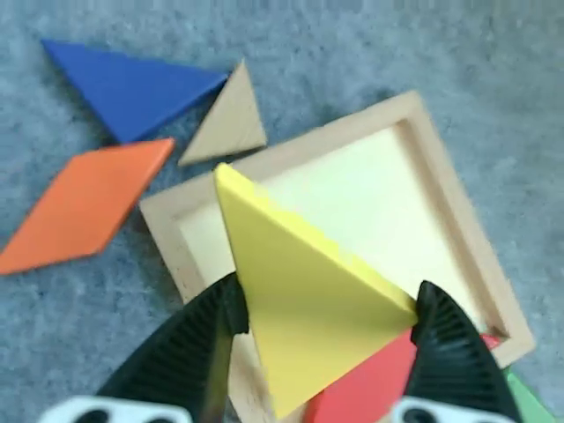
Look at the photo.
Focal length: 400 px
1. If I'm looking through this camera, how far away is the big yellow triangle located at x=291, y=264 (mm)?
104 millimeters
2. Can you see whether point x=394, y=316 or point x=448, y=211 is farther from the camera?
point x=448, y=211
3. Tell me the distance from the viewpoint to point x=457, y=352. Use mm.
89 millimeters
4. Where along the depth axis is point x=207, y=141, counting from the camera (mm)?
147 millimeters
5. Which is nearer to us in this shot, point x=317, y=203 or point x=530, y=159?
point x=317, y=203
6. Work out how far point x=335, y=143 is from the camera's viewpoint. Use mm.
161 millimeters
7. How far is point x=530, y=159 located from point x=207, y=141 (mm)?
150 millimeters
